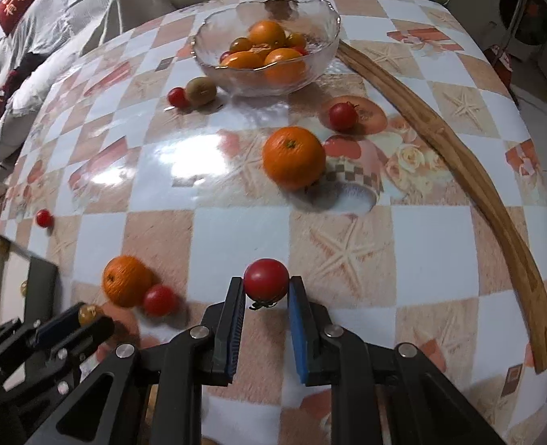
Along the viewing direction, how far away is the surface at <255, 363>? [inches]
5.1 inches

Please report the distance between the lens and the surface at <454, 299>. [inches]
4.7 inches

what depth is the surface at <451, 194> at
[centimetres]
13.9 centimetres

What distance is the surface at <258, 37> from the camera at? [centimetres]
17.6 centimetres

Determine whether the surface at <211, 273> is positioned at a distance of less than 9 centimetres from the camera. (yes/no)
no

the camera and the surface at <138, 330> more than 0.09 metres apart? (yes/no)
yes

